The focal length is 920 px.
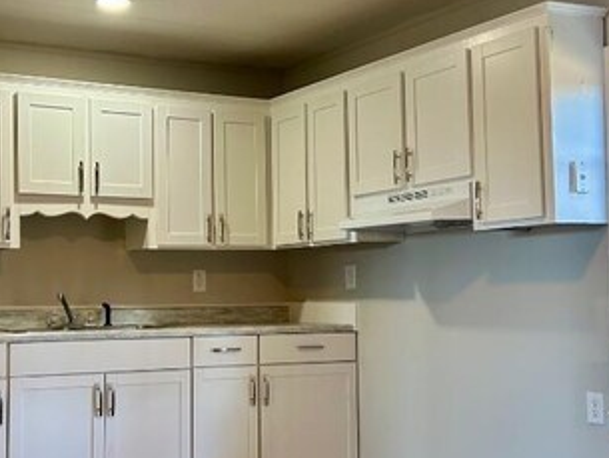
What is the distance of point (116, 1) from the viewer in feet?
13.1

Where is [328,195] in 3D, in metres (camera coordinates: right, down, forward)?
(0.11, -0.16, 4.54)

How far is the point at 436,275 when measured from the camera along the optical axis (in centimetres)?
437

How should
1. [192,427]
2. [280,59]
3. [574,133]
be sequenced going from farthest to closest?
[280,59] → [192,427] → [574,133]

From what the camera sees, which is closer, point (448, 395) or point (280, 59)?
point (448, 395)

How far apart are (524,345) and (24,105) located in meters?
2.43

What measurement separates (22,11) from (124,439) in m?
1.98

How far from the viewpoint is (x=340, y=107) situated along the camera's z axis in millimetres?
4462

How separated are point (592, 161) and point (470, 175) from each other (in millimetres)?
448

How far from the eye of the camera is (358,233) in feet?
14.5

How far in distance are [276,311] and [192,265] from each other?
0.60 meters

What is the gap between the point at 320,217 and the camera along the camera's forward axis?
4589 mm

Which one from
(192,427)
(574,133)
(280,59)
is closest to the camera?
(574,133)

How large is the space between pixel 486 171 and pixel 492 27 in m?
0.55

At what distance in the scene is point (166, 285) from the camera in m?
4.91

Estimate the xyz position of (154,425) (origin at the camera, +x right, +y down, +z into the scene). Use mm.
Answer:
(-681, 892, 4102)

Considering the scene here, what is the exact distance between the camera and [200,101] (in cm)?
473

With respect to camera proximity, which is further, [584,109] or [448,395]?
[448,395]

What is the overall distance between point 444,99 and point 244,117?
1.34 m

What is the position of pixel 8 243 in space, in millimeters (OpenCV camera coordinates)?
(-1347, 61, 4069)

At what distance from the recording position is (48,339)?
3.84 m

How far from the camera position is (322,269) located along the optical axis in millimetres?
5114

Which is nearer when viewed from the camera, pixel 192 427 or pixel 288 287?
pixel 192 427
